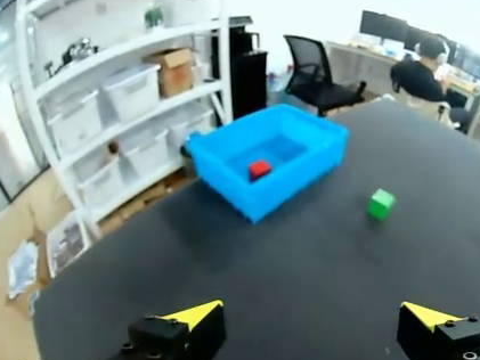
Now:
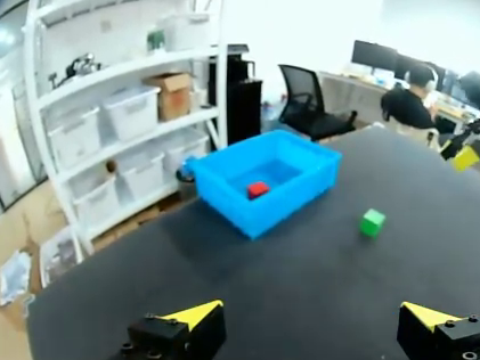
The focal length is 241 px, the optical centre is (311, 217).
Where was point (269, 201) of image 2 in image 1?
[272, 182]
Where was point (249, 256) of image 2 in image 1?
[251, 242]
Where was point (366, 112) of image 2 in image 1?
[375, 83]
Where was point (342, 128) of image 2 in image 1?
[351, 99]
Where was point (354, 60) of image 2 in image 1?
[362, 31]
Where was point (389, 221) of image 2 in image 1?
[398, 203]
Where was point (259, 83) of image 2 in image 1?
[264, 55]
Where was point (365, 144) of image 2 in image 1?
[374, 117]
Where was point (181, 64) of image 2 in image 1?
[182, 39]
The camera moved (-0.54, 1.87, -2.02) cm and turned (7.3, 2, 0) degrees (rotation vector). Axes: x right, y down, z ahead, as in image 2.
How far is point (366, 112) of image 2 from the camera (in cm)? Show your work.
Match in image 1: (375, 83)
Lens distortion: too large to triangulate
Depth ≈ 313.7 cm
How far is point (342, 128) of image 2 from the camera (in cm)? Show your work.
Match in image 1: (351, 99)
Lens distortion: too large to triangulate
Depth ≈ 170.8 cm
